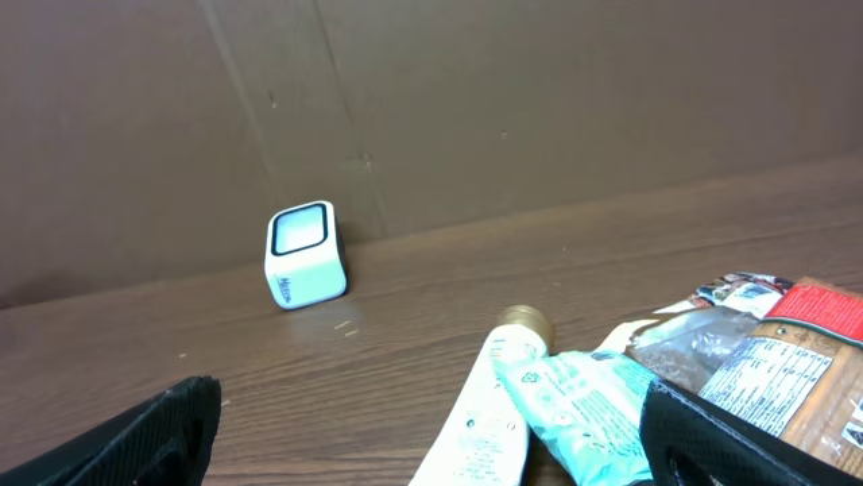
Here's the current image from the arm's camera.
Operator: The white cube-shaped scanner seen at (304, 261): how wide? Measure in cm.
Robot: roughly 9 centimetres
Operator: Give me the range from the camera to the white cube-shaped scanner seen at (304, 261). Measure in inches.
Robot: Somewhere near 20 inches.
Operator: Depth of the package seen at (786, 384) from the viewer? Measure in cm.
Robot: 23 centimetres.
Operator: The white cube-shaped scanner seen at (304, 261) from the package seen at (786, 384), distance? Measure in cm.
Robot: Close to 44 centimetres.
